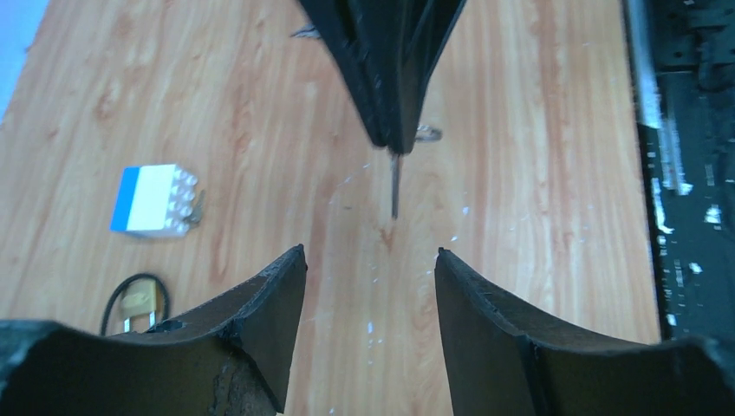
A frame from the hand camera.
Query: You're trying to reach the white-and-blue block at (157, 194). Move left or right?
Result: Left for the white-and-blue block at (157, 194).
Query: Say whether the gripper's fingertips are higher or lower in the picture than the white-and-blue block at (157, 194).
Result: The gripper's fingertips are lower in the picture.
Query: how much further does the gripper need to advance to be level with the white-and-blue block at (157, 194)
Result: Something like 0.149 meters.
